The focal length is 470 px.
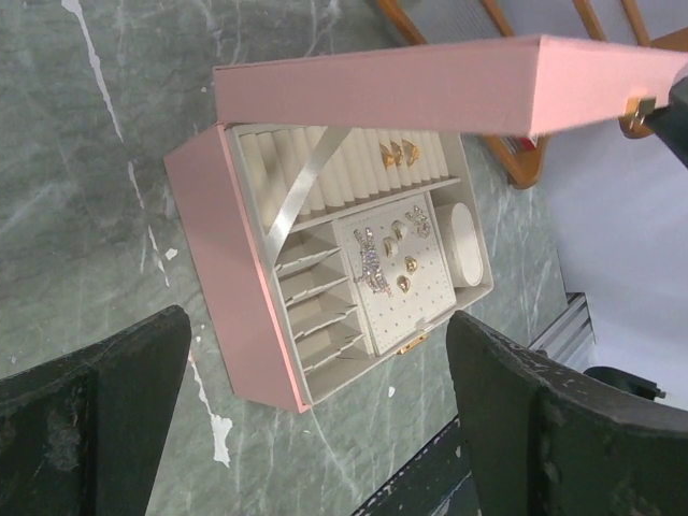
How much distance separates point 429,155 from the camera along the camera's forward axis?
39.5cm

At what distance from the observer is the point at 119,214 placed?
0.284m

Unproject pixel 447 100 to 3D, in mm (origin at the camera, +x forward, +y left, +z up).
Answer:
(150, -33, 51)

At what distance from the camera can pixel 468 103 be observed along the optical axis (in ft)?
0.477

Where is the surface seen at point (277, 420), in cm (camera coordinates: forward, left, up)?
(35.1, 5.0, -12.4)

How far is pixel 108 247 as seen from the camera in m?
0.278

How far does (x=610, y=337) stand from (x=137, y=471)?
828 mm

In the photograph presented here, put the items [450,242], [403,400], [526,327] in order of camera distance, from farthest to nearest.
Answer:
[526,327] → [403,400] → [450,242]

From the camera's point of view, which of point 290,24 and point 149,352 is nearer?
point 149,352

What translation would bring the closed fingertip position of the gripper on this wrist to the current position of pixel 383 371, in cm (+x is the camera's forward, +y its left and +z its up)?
(28.5, -4.5, -8.8)

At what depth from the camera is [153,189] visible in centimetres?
30.0

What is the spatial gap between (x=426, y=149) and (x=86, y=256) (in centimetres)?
26.9

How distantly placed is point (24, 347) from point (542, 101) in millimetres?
271

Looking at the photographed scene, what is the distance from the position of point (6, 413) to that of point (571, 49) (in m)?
0.159

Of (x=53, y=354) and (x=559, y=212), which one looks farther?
(x=559, y=212)

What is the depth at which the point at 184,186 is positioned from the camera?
29.4cm

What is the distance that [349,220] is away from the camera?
31.5 centimetres

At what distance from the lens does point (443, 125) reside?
0.155 meters

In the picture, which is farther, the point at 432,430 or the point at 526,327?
the point at 526,327

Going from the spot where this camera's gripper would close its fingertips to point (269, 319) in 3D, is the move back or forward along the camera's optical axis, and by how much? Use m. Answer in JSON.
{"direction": "forward", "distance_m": 0.108}

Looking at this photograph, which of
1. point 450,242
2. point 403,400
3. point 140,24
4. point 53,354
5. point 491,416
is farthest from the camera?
point 403,400

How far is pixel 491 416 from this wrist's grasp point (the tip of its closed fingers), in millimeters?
63

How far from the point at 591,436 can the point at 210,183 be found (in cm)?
24.3

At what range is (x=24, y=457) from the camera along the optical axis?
0.068 metres

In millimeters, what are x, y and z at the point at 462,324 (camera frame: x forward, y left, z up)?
(130, -33, -18)

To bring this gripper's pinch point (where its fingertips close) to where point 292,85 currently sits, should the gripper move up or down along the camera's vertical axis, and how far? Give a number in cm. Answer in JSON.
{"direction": "up", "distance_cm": 9.4}

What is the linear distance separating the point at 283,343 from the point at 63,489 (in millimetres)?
181
